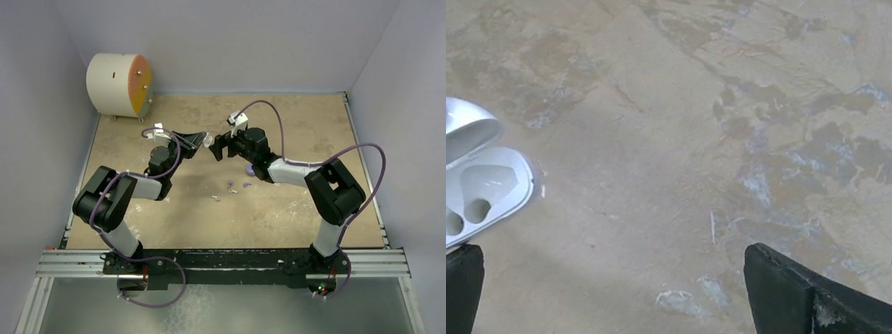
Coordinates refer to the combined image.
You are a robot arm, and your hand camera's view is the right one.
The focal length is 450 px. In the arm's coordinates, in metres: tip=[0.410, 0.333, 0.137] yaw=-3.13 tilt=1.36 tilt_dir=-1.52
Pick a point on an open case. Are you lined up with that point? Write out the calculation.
Open case: at (456, 194)
Where the gripper would land if lowered vertically: (650, 324)
Error right in the picture ~ -0.040 m
Error up in the picture ~ 0.007 m
Picture right, in the arm's axes = (cos(yaw), sin(yaw)) = (cos(-3.13), sin(-3.13)) = (-1.000, -0.012)
Picture up, in the arm's axes = (-sin(yaw), cos(yaw)) = (0.012, -1.000)
Move = error right * picture right + error up * picture up = -0.040 * (-1.000, -0.012) + 0.007 * (0.012, -1.000) = (0.040, -0.007) m
Target = tip + move = (0.410, 0.333) + (0.040, -0.007) = (0.450, 0.326) m
Length of the move = sqrt(0.040**2 + (-0.007)**2) = 0.041 m
Lined up (within 0.02 m)? 0.041 >= 0.02, so no
